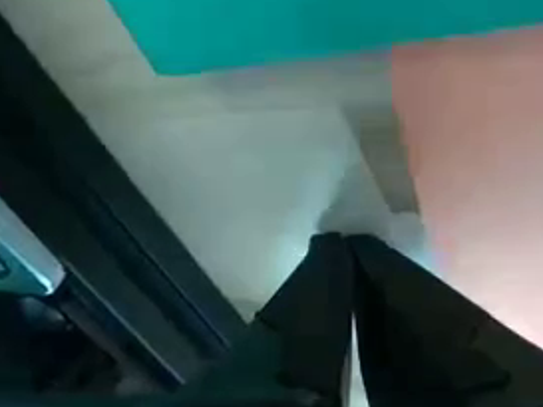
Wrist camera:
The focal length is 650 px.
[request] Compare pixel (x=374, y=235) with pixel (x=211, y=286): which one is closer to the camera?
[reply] Pixel (x=374, y=235).
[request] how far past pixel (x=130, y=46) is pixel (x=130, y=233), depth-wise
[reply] Roughly 2.2 cm.
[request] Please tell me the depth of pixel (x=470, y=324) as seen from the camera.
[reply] Roughly 7.2 cm.
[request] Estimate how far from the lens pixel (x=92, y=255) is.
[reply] Roughly 11.5 cm.
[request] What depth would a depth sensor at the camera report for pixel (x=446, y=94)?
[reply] Roughly 8.0 cm.
